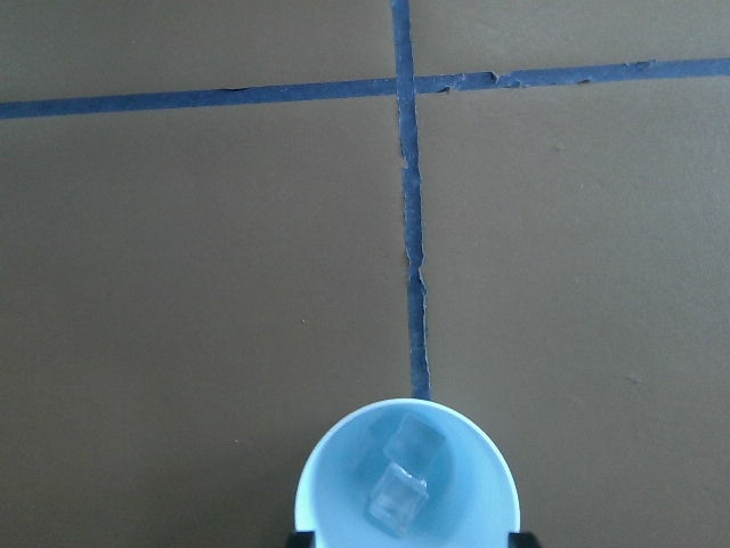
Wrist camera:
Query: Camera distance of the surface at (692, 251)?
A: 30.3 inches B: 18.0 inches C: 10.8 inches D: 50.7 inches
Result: C: 10.8 inches
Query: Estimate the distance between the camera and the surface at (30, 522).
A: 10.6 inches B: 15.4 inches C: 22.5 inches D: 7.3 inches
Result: A: 10.6 inches
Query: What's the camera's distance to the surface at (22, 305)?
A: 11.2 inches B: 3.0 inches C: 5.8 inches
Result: A: 11.2 inches
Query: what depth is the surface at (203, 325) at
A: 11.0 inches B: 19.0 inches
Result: A: 11.0 inches
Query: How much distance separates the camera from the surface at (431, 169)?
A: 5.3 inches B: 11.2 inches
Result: B: 11.2 inches
